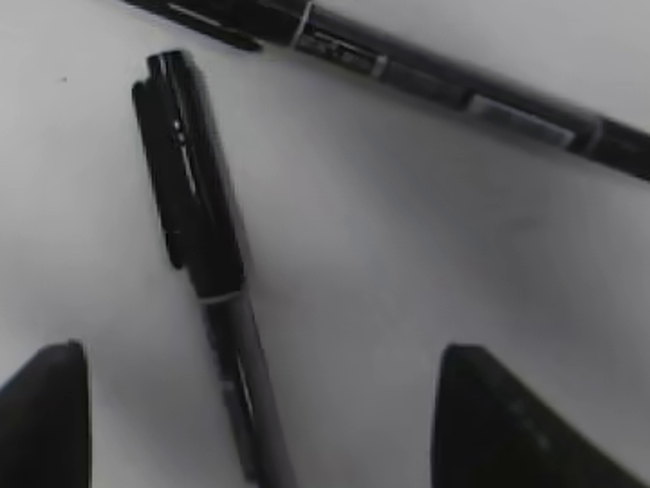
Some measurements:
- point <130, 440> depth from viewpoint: 19 centimetres
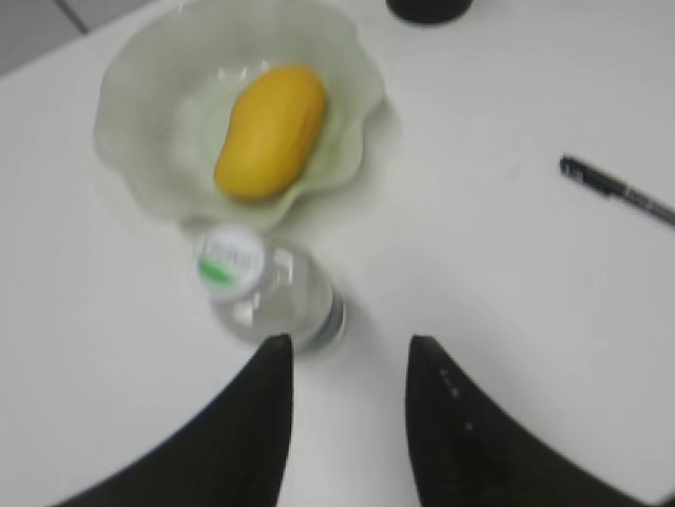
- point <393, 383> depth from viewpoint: 34 centimetres
